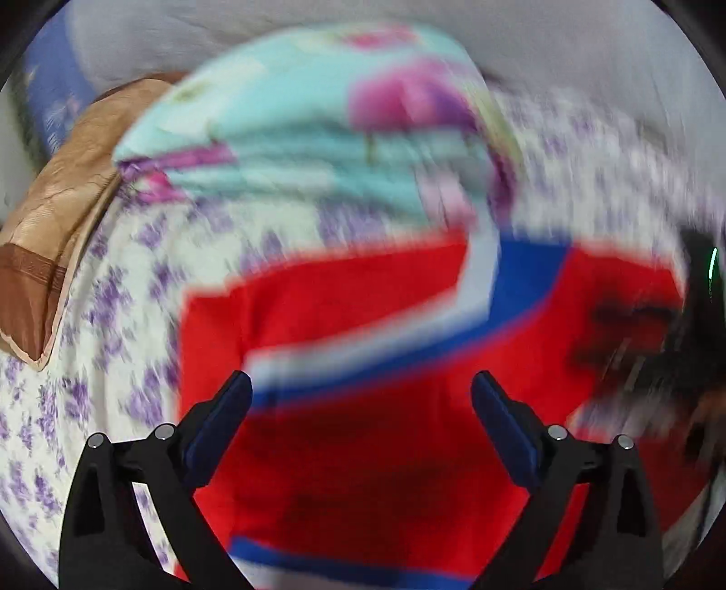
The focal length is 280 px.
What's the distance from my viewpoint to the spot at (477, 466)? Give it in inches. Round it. Around 5 in
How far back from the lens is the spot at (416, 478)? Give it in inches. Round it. Around 5 in
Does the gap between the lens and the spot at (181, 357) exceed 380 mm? No
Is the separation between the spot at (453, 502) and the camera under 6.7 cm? No
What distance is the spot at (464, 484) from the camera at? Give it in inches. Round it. Around 5 in
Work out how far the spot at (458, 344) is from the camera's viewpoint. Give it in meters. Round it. Around 0.18 m
